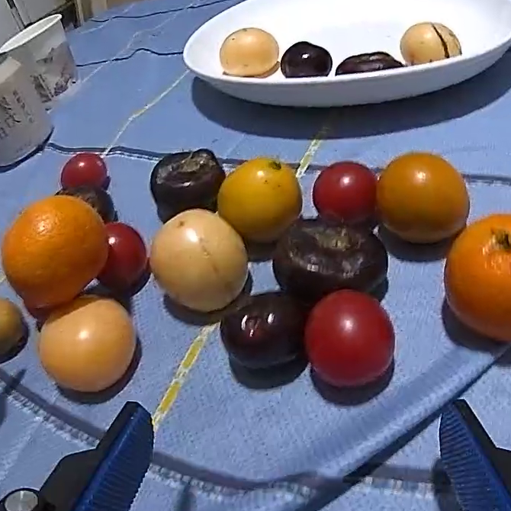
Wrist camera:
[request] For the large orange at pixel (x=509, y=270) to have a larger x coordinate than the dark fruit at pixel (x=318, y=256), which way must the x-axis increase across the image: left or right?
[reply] Right
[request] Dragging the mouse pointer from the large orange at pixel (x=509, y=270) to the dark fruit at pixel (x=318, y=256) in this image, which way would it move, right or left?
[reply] Left
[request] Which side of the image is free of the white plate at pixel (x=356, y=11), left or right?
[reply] Left
